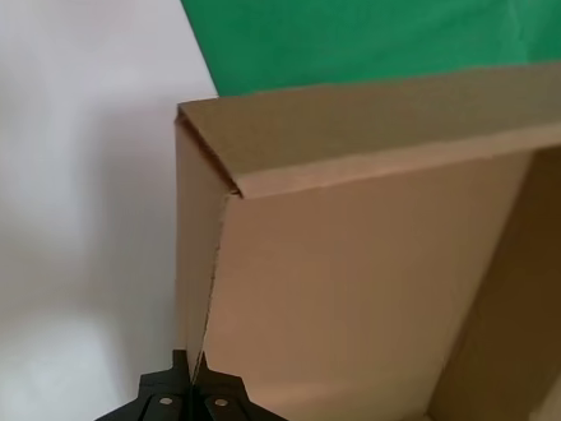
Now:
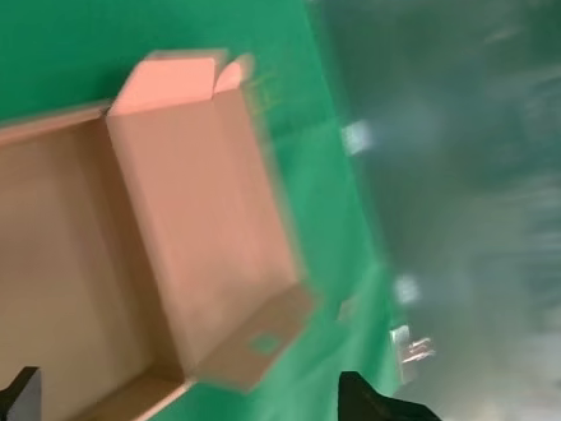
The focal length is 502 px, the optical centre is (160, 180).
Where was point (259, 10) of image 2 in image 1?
out of view
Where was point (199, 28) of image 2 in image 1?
out of view
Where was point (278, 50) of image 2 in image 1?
out of view
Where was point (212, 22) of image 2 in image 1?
out of view
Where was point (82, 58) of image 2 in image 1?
out of view
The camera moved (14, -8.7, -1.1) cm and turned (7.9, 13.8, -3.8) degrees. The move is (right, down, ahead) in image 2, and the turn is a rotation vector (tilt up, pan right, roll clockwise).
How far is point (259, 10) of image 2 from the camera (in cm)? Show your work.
In image 1: out of view, so can't triangulate
Depth by eye ≈ 55.2 cm
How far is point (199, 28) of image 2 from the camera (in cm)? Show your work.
In image 1: out of view, so can't triangulate
Depth by eye ≈ 49.3 cm
